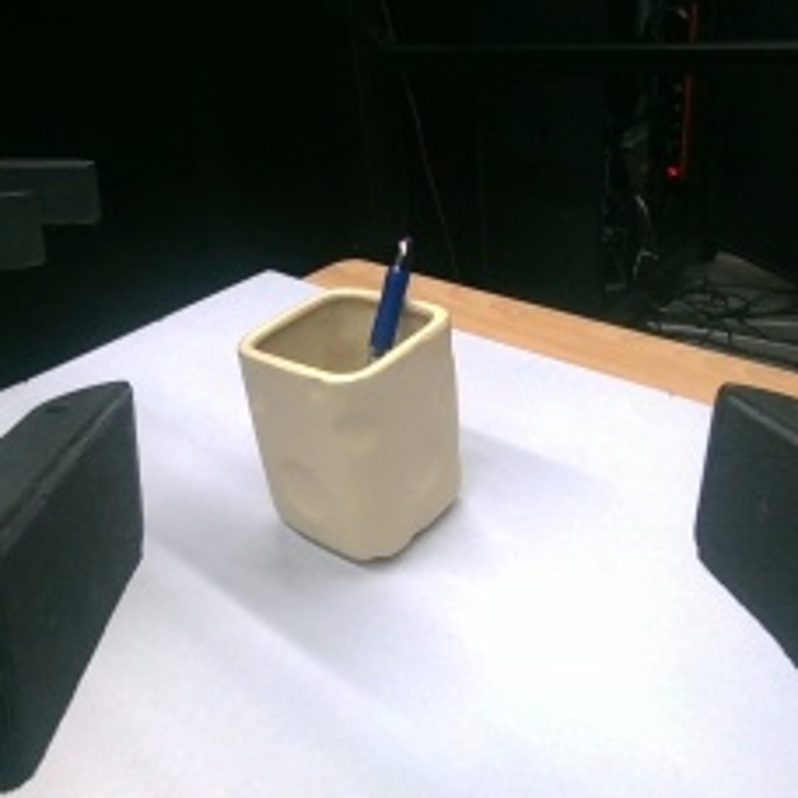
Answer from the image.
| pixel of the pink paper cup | pink paper cup not visible |
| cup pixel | column 355, row 432 |
